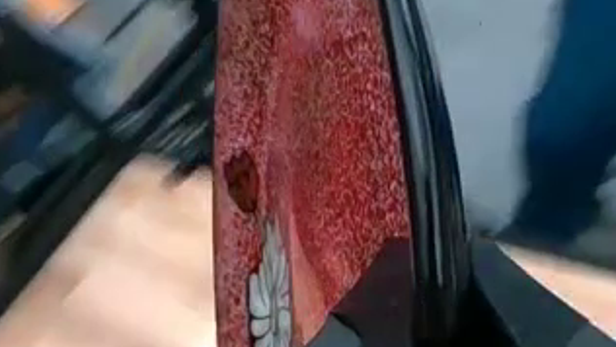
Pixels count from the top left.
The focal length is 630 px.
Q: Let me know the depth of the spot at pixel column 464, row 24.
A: 193.3 cm
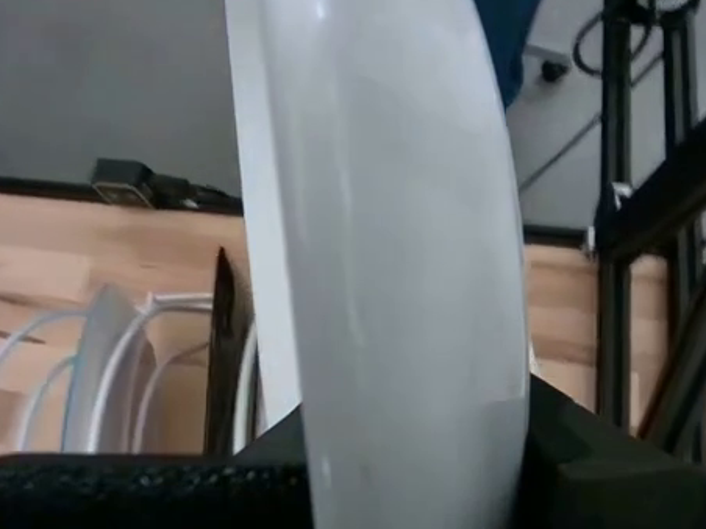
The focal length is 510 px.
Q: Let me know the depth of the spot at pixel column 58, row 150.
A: 146.6 cm
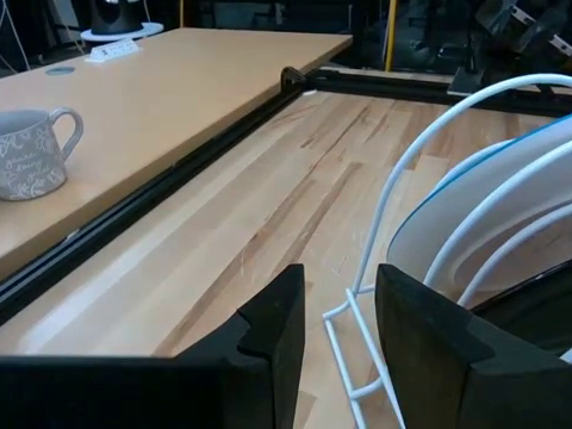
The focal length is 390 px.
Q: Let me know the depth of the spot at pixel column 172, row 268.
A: 38.4 cm
